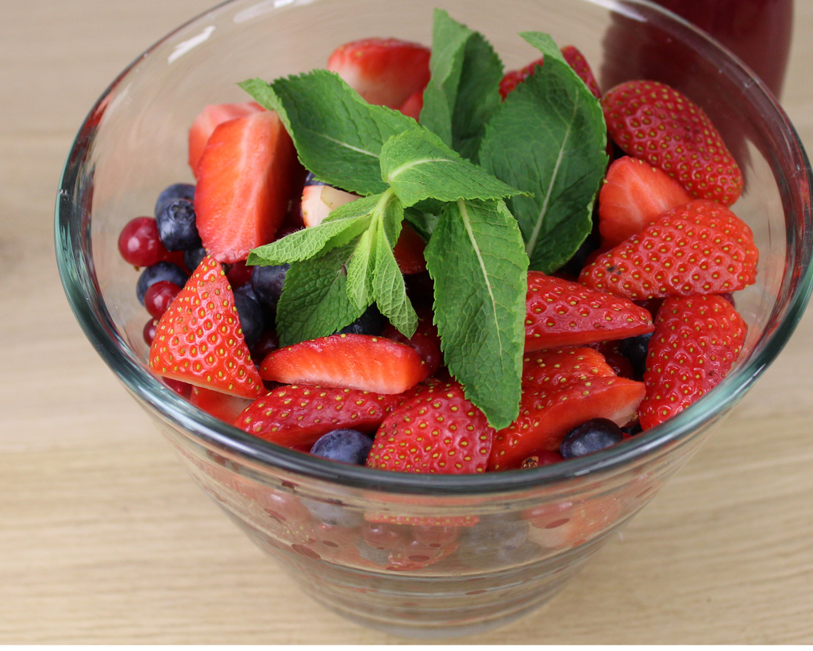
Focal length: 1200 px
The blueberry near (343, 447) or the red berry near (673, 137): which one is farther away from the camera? The red berry
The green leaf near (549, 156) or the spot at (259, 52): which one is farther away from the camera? The spot at (259, 52)
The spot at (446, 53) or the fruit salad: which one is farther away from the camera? The spot at (446, 53)
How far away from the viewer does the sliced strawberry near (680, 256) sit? Roughly 270 millimetres
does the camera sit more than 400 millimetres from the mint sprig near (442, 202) No
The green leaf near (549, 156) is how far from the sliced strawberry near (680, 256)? Roughly 39 millimetres
